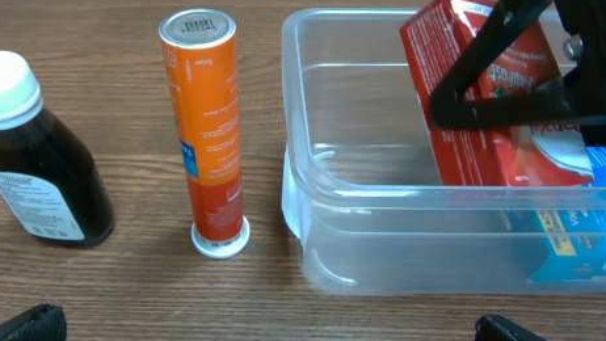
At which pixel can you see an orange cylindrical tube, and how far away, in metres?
[207,127], 0.169 metres

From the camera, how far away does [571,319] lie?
235 millimetres

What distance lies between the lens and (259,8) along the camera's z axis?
0.44 m

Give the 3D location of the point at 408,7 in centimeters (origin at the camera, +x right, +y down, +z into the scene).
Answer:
(10.9, -17.0, 45.7)

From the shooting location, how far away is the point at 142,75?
34.7cm

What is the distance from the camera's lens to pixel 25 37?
0.37 m

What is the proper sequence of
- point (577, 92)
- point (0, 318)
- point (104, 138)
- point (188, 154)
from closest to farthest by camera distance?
point (577, 92), point (188, 154), point (0, 318), point (104, 138)

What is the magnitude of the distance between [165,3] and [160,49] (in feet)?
0.28

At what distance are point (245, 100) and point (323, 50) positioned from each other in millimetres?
105

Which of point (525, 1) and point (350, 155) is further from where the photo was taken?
point (350, 155)

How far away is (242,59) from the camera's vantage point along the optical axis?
1.224 ft

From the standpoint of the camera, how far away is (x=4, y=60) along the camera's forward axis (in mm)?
169

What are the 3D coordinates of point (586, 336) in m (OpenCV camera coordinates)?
(0.147, 0.086, 0.230)

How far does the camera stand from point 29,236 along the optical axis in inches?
9.35

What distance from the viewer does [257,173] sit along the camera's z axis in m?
0.29

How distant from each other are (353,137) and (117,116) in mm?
177

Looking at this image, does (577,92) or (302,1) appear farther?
(302,1)

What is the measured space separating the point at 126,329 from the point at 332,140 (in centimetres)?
18.3
